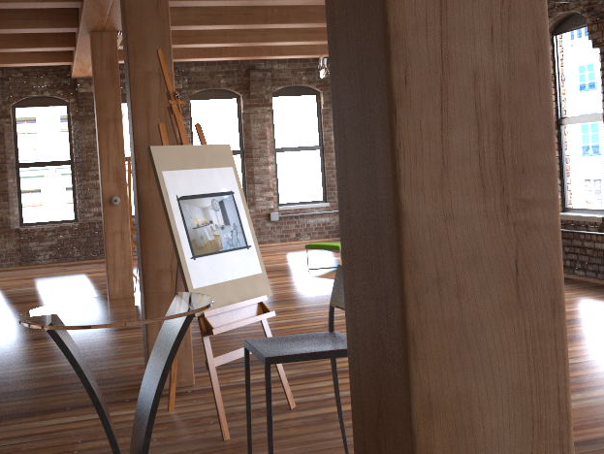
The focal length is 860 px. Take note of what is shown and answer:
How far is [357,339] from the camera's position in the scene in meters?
1.57

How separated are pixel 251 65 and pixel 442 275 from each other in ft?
46.1

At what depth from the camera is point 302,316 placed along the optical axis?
805cm

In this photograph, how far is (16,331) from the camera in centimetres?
827

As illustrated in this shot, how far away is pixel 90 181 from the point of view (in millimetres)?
14439

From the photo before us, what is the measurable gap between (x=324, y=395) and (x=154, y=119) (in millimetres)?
2058

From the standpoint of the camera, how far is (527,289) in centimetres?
141

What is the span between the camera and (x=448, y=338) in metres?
1.37

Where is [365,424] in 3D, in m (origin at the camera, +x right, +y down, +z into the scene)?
(0.11, 0.35, 1.57)

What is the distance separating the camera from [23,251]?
1421 cm

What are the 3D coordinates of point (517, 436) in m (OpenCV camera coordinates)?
(0.35, 0.34, 1.41)

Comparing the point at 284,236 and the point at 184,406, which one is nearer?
the point at 184,406

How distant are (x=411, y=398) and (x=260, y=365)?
4.92 metres

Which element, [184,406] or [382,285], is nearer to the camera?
[382,285]

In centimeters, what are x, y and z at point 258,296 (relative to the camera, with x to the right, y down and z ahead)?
(-25, 40, 503)

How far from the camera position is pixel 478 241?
4.52 ft

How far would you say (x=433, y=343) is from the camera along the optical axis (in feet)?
4.49

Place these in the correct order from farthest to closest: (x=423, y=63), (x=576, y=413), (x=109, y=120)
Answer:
1. (x=109, y=120)
2. (x=576, y=413)
3. (x=423, y=63)

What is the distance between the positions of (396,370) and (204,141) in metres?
3.81

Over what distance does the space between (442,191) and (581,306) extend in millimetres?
6741

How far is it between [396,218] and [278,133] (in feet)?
46.8

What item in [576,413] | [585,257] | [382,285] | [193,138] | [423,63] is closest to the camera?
[423,63]
